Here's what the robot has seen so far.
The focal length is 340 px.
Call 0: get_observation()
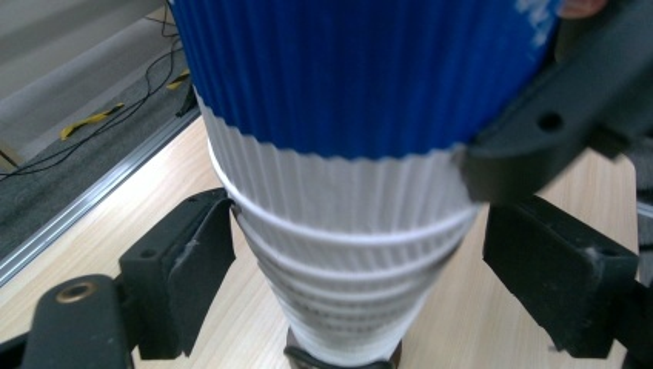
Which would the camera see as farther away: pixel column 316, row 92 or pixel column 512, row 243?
pixel column 512, row 243

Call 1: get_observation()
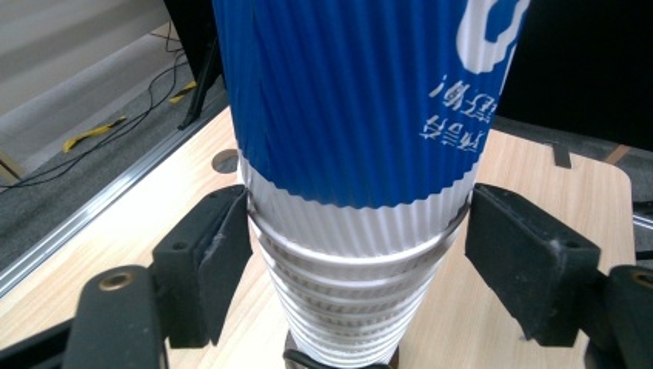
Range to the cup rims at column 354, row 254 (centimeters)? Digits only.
8.5

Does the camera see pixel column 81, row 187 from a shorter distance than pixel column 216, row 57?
yes

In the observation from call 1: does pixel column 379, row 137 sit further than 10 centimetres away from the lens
no

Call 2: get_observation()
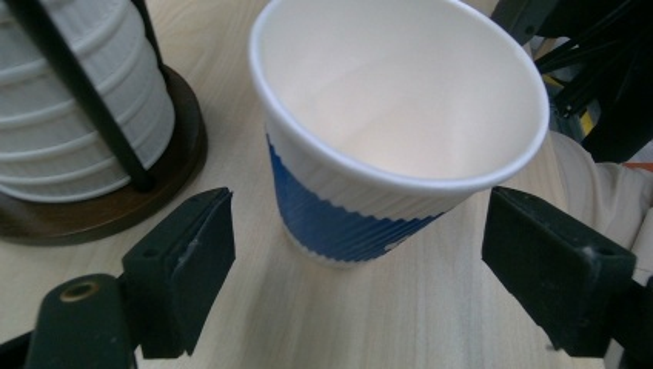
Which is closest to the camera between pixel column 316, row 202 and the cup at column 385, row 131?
pixel column 316, row 202

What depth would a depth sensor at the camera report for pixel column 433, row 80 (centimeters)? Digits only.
10.9

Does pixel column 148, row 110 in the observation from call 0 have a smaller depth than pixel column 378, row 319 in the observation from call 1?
no

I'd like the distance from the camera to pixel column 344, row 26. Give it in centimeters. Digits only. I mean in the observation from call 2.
10.3

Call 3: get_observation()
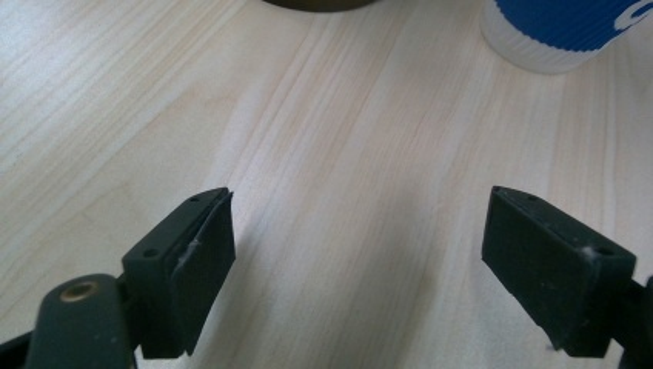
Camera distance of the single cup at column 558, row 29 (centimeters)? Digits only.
13.6

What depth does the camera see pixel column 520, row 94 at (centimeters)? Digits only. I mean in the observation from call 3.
15.4

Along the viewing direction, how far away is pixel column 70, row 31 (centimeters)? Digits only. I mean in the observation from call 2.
8.8

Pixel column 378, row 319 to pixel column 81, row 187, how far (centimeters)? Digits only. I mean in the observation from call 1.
152.7

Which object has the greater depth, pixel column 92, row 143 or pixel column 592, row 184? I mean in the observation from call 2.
pixel column 592, row 184

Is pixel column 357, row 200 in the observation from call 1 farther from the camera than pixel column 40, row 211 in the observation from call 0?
no

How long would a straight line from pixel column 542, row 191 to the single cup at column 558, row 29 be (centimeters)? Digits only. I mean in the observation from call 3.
6.7

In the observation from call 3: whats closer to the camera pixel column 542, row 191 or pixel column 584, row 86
pixel column 542, row 191

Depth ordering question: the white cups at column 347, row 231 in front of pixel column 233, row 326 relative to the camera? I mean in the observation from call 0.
yes

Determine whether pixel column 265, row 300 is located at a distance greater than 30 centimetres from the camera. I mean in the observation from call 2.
no

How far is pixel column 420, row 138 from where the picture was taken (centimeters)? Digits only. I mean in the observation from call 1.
6.2

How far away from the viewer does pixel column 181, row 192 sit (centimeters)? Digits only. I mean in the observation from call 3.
12.1

